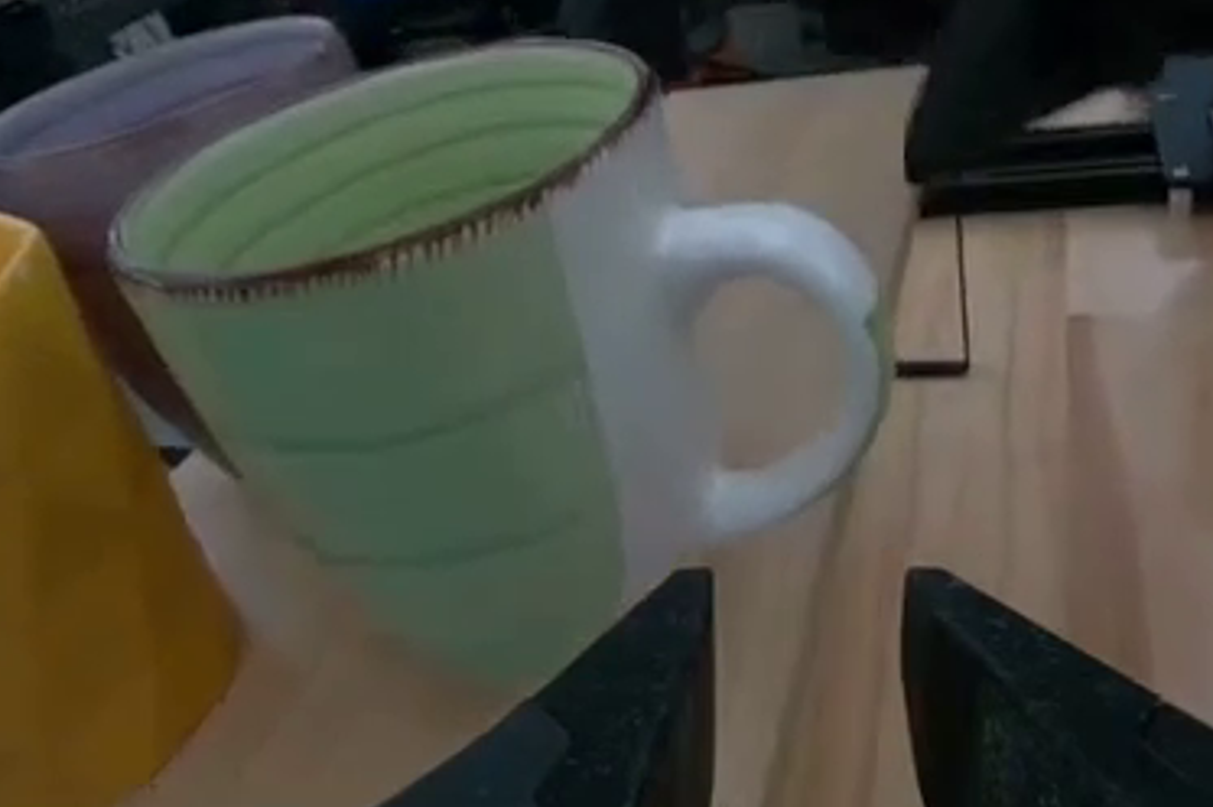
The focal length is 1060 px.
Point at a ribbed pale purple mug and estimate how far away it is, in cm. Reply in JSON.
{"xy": [105, 128], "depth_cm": 21.7}
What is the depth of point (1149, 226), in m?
0.579
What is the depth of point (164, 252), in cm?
16.1
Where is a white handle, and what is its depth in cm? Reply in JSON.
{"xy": [726, 242], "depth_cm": 15.9}
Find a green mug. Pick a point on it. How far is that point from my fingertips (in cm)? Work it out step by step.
Where the fingertips would meet: at (827, 627), depth ≈ 11.0 cm
Green mug: at (421, 268), depth ≈ 13.4 cm
Ahead = object depth - fingertip depth = 13.4 - 11.0 = 2.4 cm
Right of the fingertips ≈ -4.9 cm
Down from the fingertips ≈ -4.1 cm
Distance = sqrt(ahead^2 + right^2 + down^2) = sqrt(2.4^2 + (-4.9)^2 + (-4.1)^2) = 6.8 cm
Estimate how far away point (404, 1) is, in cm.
303.4
